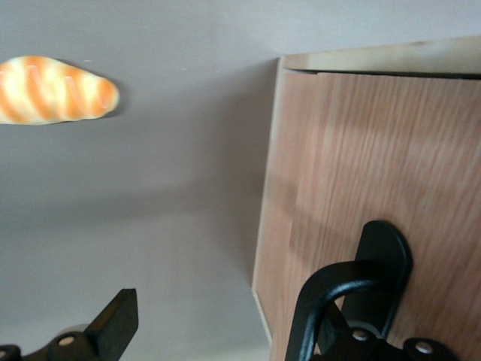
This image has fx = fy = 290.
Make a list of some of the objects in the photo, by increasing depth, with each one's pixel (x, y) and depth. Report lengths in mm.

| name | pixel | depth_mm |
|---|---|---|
| wooden cabinet | [394, 137] | 146 |
| toy bread | [34, 89] | 266 |

